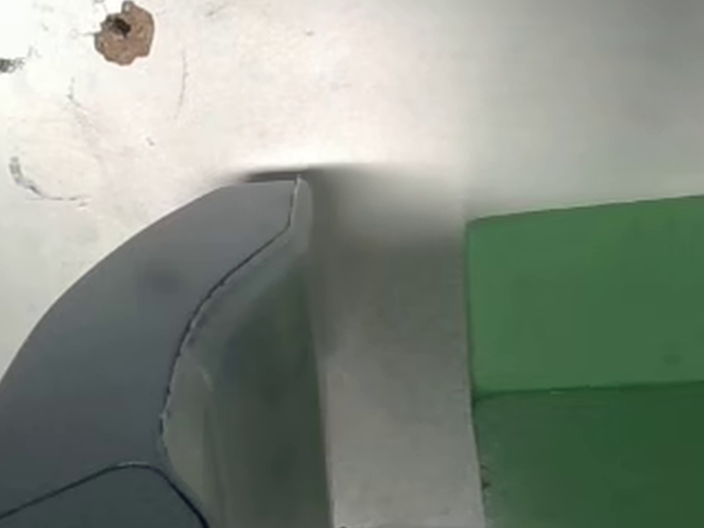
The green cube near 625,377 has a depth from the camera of 10.8 cm.
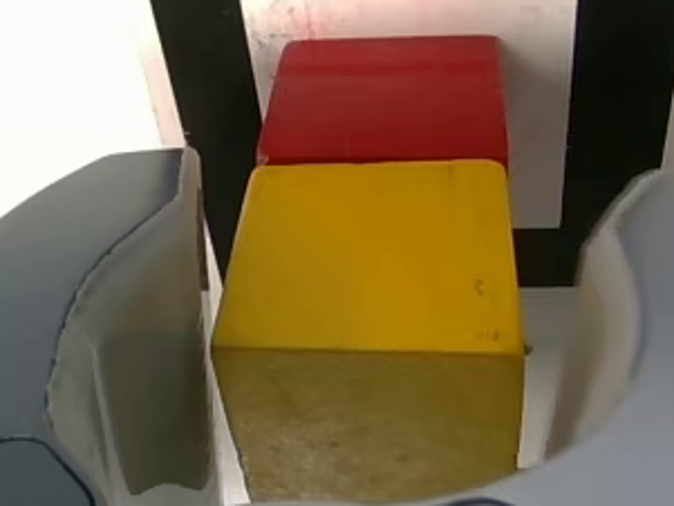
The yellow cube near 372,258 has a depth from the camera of 12.5 cm.
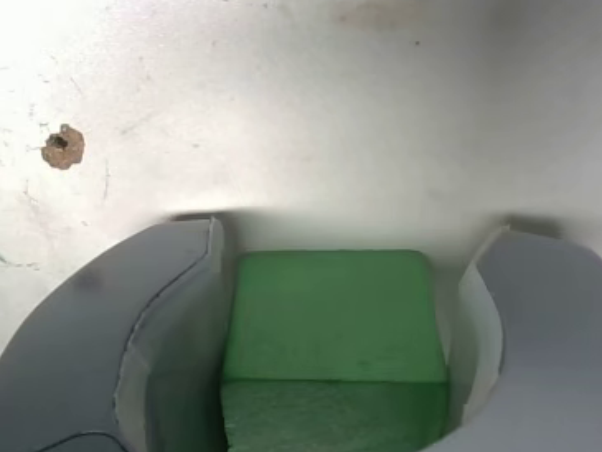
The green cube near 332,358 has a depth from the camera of 11.4 cm.
